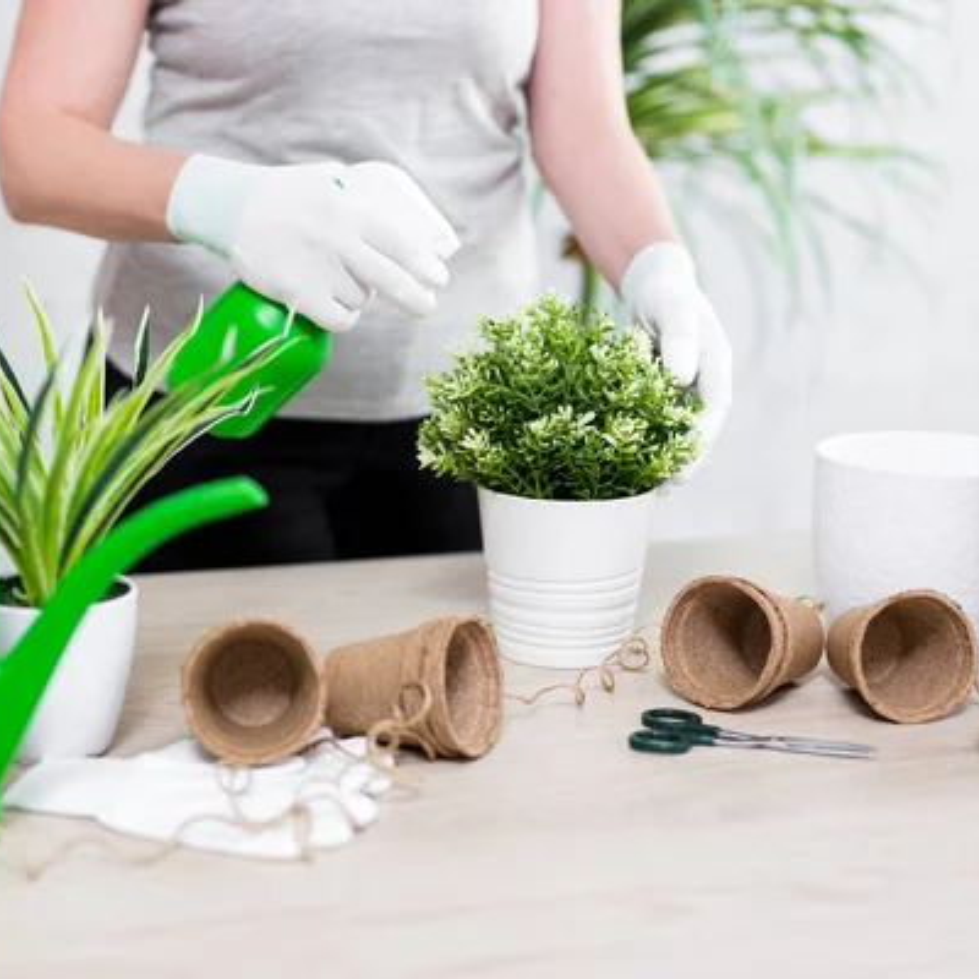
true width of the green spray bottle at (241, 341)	0.1 m
